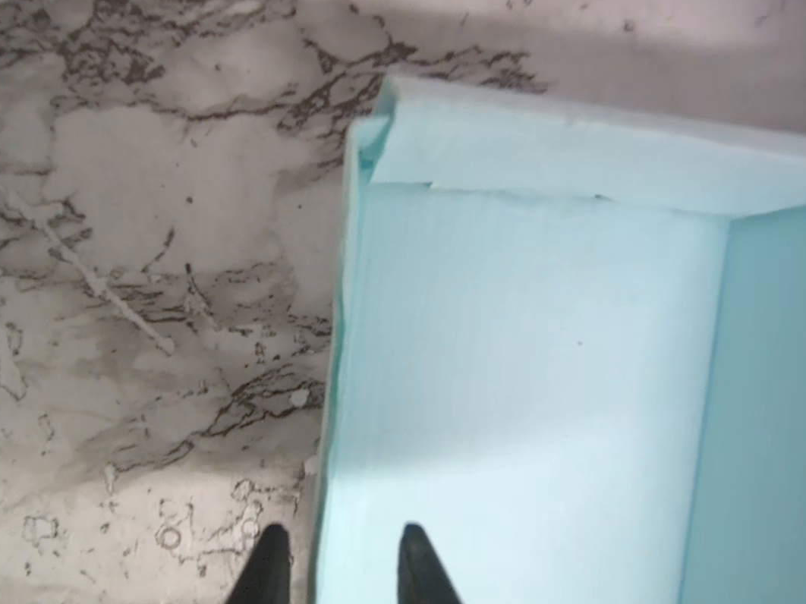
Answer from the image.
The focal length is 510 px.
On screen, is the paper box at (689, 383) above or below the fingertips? In the image, the paper box at (689, 383) is above the fingertips.
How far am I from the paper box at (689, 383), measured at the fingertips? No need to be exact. Right now, the paper box at (689, 383) is 0.10 metres from the gripper tips.
